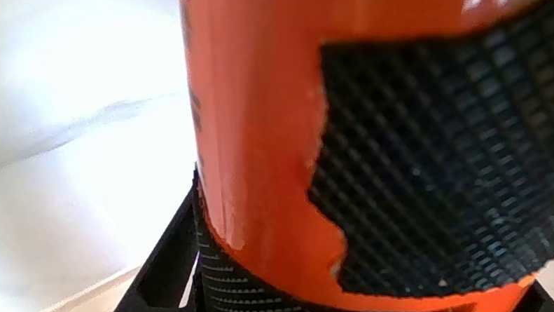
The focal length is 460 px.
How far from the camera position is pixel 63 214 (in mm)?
436

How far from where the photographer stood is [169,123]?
0.443m

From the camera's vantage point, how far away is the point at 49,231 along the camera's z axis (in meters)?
0.439

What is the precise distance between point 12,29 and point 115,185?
170mm

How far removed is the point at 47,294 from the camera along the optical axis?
0.481 m

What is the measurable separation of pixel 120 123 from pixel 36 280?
0.648ft

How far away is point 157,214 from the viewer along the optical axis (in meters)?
0.504

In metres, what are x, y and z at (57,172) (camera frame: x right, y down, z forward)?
(-0.195, 0.015, 0.407)

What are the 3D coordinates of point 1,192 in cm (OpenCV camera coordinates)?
(-23.5, 3.1, 38.8)

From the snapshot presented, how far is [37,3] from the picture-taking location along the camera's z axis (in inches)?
13.02

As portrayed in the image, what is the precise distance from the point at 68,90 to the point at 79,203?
12.2 cm

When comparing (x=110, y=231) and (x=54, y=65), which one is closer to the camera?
(x=54, y=65)

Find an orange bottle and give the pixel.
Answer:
(253, 113)

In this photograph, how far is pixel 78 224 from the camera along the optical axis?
17.79 inches

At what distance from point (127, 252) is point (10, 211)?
142 mm

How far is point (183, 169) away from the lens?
1.599ft

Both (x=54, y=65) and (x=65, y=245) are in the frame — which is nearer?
(x=54, y=65)
